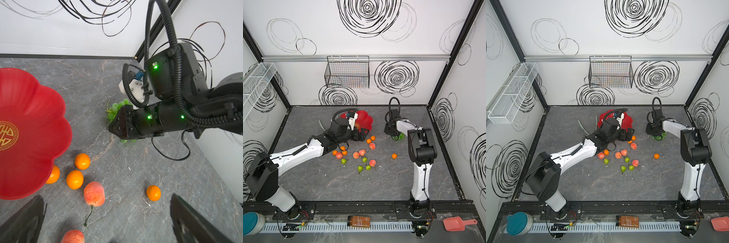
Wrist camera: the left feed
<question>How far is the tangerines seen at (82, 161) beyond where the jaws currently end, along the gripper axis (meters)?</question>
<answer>~0.160 meters</answer>
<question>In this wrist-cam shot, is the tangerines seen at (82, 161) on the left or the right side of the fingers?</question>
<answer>Left</answer>
